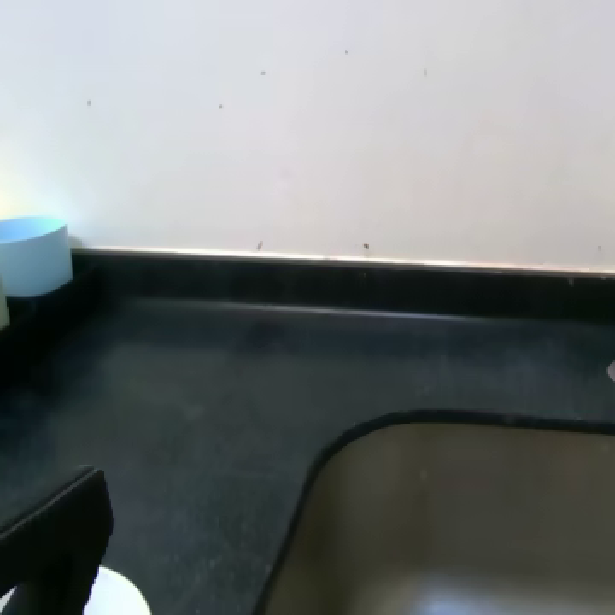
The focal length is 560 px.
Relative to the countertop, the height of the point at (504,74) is 19.9 centimetres.
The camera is 24.2 centimetres above the countertop.
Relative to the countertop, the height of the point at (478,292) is 2.4 centimetres.
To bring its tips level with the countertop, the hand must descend 16.6 centimetres.
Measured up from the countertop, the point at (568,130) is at 15.8 centimetres.
